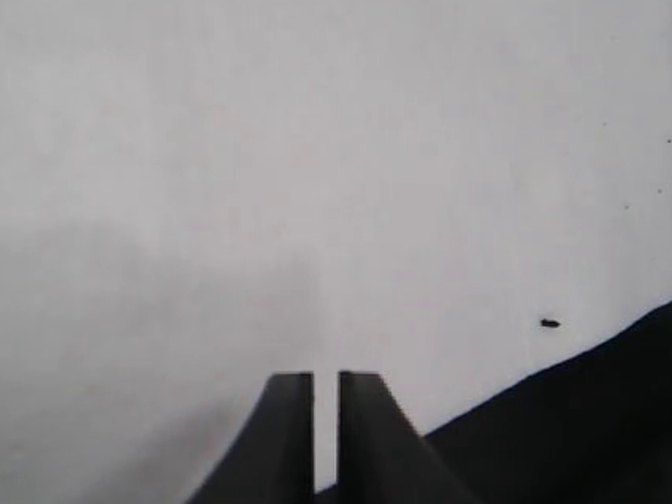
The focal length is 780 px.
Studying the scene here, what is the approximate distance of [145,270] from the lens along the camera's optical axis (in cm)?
13.9

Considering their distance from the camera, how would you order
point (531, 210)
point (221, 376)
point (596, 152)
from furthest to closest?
1. point (596, 152)
2. point (531, 210)
3. point (221, 376)

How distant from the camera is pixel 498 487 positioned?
0.679 feet

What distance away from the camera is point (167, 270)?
142 millimetres

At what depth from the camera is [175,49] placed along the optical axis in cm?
14.6

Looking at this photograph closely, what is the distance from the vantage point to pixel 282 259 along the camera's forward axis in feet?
0.533

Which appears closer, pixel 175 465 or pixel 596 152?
pixel 175 465

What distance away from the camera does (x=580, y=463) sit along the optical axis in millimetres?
236

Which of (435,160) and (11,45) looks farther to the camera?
(435,160)

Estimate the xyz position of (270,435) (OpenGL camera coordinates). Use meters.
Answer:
(-0.008, -0.022, -0.095)

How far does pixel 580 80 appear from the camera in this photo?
0.257m

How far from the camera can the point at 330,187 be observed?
0.568ft

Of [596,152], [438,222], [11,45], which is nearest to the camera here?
[11,45]

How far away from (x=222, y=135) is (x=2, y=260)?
0.049m

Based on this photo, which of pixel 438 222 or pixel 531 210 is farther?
pixel 531 210

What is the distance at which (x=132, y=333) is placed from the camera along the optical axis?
13.7 cm

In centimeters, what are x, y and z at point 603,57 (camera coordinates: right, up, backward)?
(9.1, 6.6, -26.9)

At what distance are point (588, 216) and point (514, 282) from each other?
5.0 cm

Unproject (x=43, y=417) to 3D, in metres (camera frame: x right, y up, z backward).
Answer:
(-0.047, -0.026, -0.125)

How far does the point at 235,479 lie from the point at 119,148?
0.072 meters

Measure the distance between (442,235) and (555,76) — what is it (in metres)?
0.079

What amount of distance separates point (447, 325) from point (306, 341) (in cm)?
4.9

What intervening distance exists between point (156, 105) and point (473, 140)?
100mm
